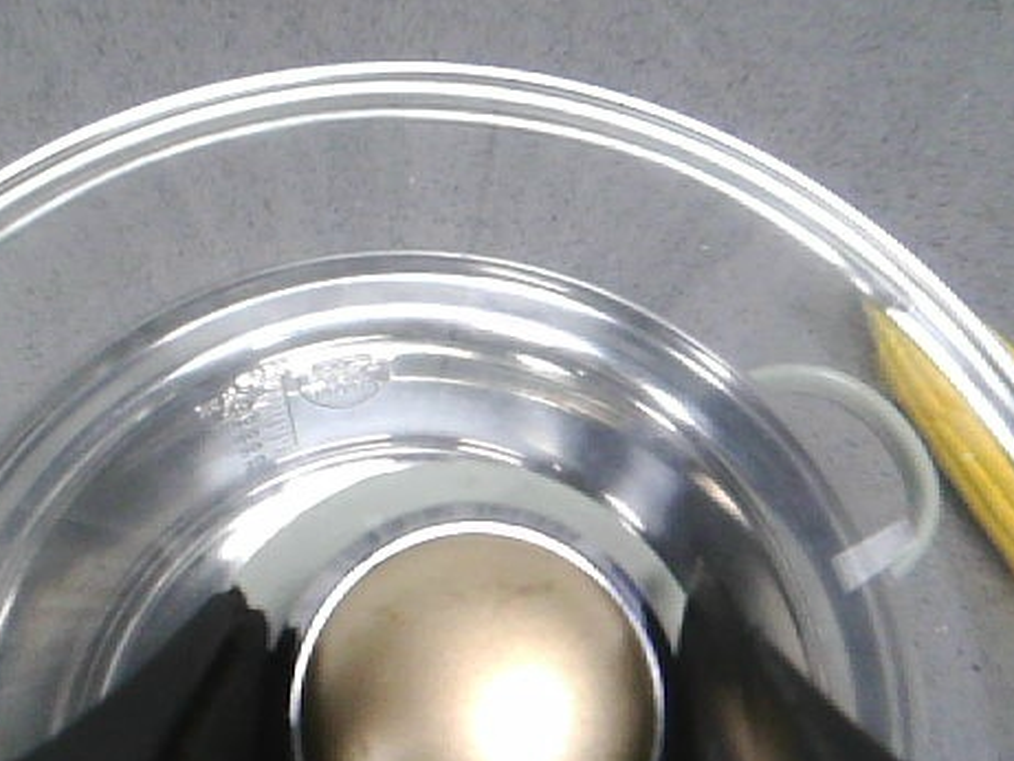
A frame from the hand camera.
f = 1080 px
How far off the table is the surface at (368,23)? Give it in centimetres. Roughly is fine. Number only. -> 0
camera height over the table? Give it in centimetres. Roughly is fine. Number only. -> 38
